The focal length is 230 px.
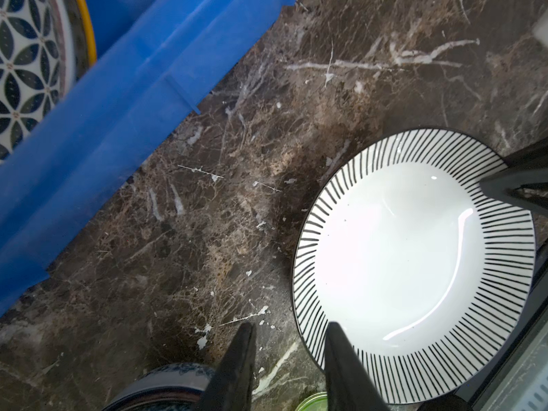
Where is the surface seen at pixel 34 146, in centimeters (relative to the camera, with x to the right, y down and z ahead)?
(-8.0, -1.9, 8.3)

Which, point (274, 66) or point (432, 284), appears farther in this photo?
point (432, 284)

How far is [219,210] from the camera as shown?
18.9 cm

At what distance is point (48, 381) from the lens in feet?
0.64

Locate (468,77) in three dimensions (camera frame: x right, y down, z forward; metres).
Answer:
(0.172, -0.106, 0.192)

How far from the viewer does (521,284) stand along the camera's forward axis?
178mm

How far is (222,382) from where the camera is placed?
0.215ft

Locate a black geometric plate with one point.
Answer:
(2,78)

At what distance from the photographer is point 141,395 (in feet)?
0.46

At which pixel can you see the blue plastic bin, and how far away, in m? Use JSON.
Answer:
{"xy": [70, 142], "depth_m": 0.085}

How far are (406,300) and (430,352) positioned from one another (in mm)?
45

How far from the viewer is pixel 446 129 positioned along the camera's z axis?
0.512 ft

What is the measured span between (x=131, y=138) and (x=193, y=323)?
0.14 m

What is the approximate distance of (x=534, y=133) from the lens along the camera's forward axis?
203 millimetres

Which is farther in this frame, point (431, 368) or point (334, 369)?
point (431, 368)

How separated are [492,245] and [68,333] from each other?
0.36 m

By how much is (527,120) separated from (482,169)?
0.09m

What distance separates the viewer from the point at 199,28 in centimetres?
9.2
